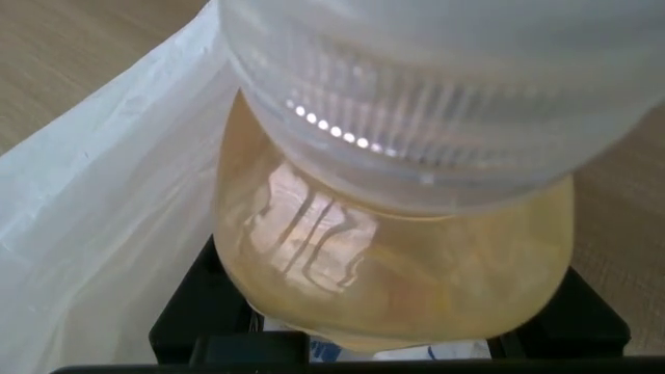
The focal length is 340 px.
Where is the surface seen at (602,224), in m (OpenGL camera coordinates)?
(0.181, -0.027, -0.224)

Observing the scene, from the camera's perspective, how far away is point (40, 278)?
0.715 ft

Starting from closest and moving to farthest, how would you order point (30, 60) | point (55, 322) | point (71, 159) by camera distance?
point (55, 322), point (71, 159), point (30, 60)

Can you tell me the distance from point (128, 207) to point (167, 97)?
0.362ft

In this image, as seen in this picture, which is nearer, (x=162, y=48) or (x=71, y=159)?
(x=71, y=159)

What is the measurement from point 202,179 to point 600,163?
0.292 m

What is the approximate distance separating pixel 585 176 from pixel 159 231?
0.988ft

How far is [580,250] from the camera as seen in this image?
8.47 inches

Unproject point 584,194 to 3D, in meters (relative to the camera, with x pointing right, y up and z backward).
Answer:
(0.176, -0.008, -0.234)

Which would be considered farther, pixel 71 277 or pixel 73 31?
pixel 73 31

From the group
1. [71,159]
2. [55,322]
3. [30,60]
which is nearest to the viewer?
[55,322]

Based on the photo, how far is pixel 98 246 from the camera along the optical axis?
22.9 cm

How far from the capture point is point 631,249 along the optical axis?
0.215 m

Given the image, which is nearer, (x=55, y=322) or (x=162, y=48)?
(x=55, y=322)

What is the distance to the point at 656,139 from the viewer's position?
25.7 cm

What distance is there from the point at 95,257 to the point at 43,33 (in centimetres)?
28.8

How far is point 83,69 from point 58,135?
84 mm

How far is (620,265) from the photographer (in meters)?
0.209

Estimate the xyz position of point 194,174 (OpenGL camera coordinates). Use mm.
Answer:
(-103, 8, -258)

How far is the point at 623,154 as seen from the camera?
0.250m

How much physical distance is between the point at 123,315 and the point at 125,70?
0.234 meters

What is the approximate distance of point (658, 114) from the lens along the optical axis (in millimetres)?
266

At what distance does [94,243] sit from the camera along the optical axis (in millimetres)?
230
